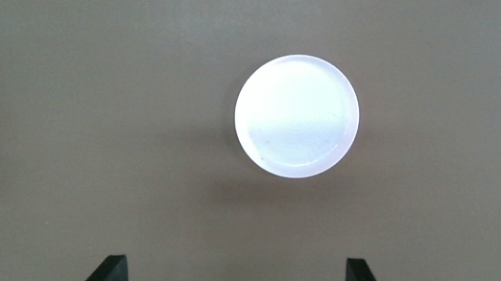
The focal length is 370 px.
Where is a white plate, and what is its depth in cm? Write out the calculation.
Pixel: (297, 115)
Edge pixels: (235, 116), (358, 116)
Size in the image = 358 − 235 = 123 px
Real size ≈ 18.4 cm
Distance from the camera = focal length × real size / size in the image = 370 × 18.4 / 123 = 55.3 cm
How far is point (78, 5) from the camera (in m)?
0.532
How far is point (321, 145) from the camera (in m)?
0.574
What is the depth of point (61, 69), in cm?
54.8
